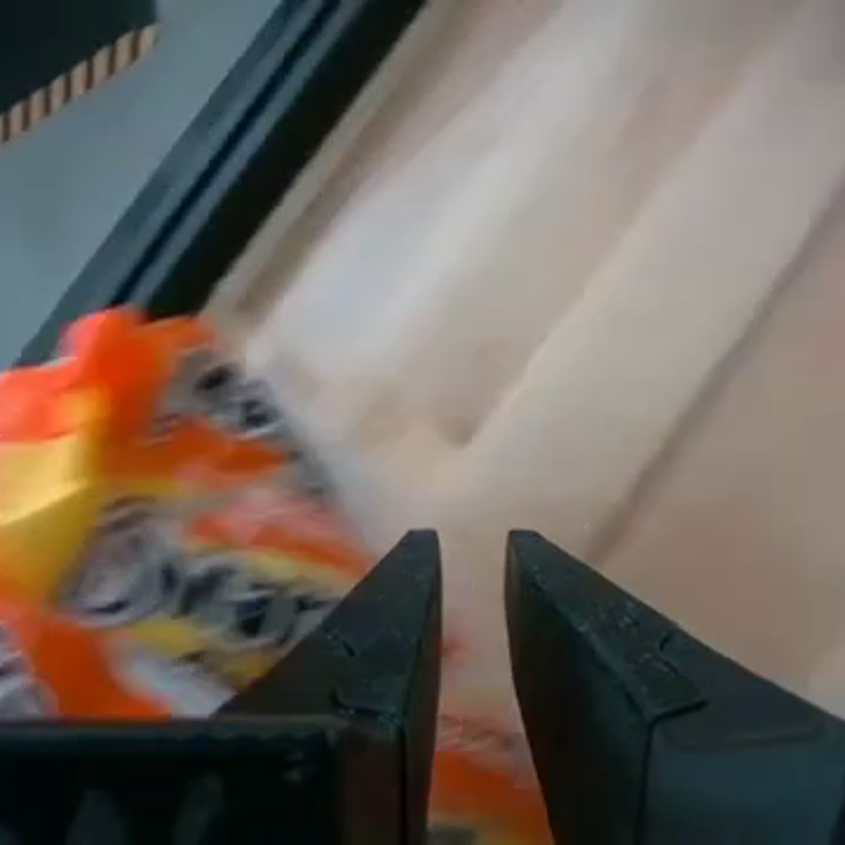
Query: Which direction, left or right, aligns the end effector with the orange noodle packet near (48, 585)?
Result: left
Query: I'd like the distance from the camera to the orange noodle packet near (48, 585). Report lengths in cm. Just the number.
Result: 9.4
